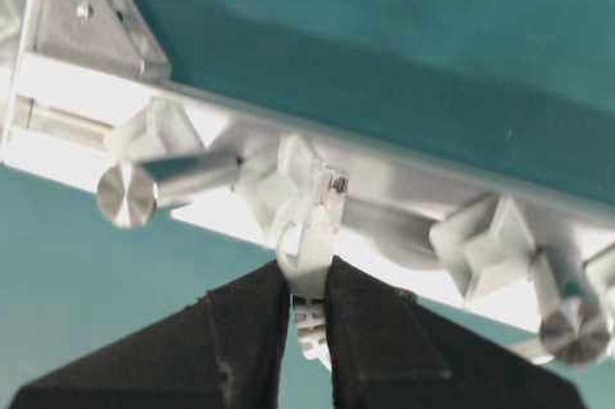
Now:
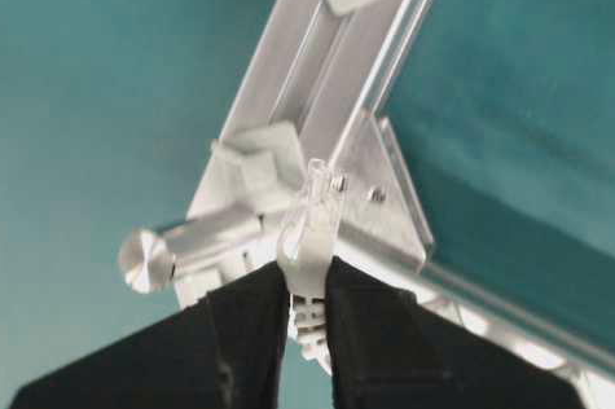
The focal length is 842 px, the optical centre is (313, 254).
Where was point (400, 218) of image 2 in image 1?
[112, 27]
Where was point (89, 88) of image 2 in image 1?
out of view
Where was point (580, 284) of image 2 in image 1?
[314, 72]
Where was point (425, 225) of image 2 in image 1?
[157, 46]
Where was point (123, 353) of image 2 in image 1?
on the gripper
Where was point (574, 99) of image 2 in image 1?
out of view
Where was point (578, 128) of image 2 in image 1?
out of view
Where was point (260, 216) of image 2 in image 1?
out of view
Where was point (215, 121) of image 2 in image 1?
out of view
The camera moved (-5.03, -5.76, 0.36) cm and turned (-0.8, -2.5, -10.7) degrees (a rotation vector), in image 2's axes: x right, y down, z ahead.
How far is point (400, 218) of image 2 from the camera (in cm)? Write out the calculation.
In image 1: (112, 27)
Lens distortion: small
Without the rotation = (112, 27) rotated by (0.8, 2.5, 10.7) degrees = (196, -14)
Parallax in y = -14 - 218 = -232 px
Pixels from centre = -14 - 254 = -268 px
Depth = (focal length * move down - pixels from centre * move ahead) / parallax = (842 * (-5.76) - (-268) * 0.36) / (-232) = (-4849.92 - (-96.48)) / (-232) = -4753.44 / (-232) = 20.5 cm
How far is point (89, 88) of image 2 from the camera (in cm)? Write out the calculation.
In image 1: out of view, so can't triangulate
Depth ≈ 25.3 cm
